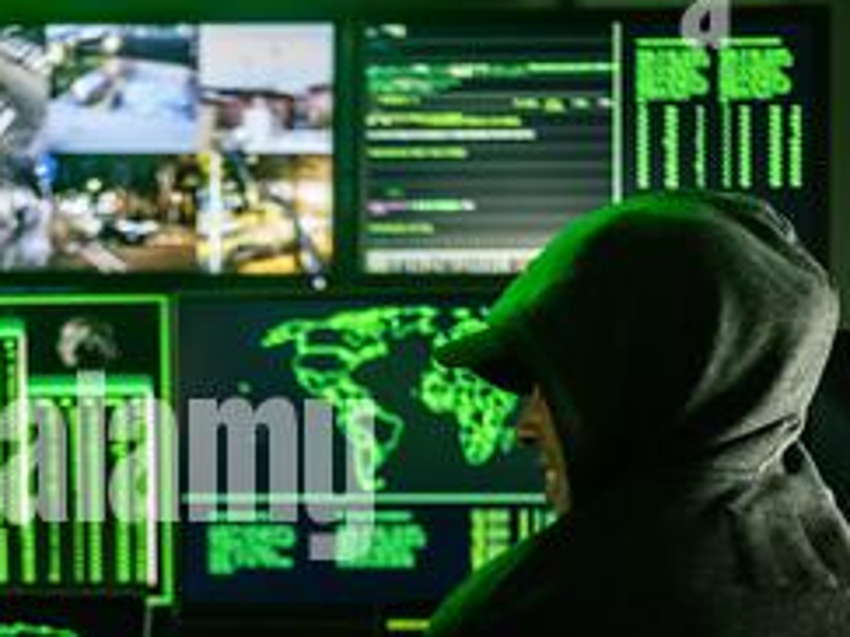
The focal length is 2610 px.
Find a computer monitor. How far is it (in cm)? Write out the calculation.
Location: (578, 127)
Edges: (358, 155), (827, 96)
Size in the image = sqrt((827 - 358)^2 + (155 - 96)^2) = 473 px
Physical size ≈ 61.6 cm
Distance = focal length * physical size / size in the image = 2610 * 61.6 / 473 = 339.9 cm
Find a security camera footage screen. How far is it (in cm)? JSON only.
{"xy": [117, 148], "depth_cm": 339.4}
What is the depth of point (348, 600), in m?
3.215
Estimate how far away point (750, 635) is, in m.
2.327
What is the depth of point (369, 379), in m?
3.224
